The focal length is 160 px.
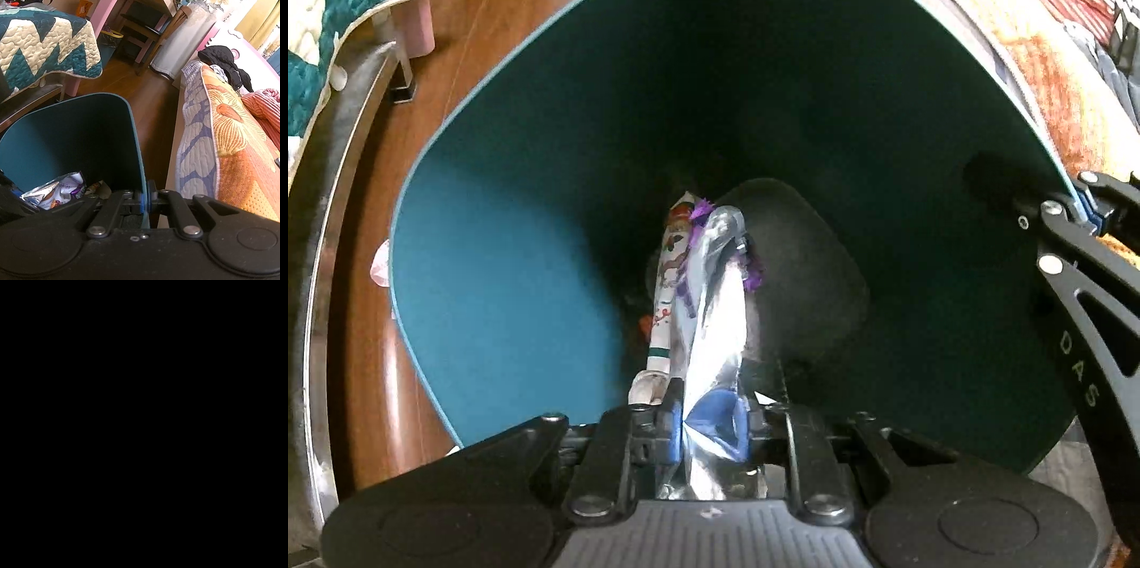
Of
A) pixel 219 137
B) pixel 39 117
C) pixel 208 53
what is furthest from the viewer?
pixel 208 53

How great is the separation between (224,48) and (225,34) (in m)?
0.279

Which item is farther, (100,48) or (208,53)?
(208,53)

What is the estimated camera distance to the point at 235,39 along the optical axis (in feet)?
3.747

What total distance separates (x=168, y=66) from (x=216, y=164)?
1600 millimetres

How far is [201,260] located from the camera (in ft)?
0.122

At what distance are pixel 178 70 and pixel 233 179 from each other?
5.360 ft

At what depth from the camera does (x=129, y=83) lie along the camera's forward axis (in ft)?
3.629

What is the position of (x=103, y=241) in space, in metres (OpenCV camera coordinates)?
(-0.013, 0.036, 0.048)

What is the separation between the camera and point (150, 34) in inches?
42.82

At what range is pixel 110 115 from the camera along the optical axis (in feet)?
0.707

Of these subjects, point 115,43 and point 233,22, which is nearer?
point 115,43

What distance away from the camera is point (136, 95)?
1.025 metres

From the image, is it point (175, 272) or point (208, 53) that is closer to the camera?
point (175, 272)

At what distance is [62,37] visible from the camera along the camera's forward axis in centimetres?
34.7

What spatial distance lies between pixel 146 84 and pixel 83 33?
84.9cm

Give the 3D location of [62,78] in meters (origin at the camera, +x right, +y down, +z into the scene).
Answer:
(-0.318, -0.255, 0.566)

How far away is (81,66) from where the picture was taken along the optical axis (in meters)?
0.526

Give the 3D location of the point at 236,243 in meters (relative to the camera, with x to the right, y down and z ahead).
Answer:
(0.035, 0.037, 0.041)

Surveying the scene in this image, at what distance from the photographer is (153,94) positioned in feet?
3.811

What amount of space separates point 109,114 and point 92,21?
51.9 centimetres

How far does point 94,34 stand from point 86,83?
37.8cm

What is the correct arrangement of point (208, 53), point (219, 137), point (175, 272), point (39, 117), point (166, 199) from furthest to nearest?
point (208, 53), point (219, 137), point (39, 117), point (166, 199), point (175, 272)
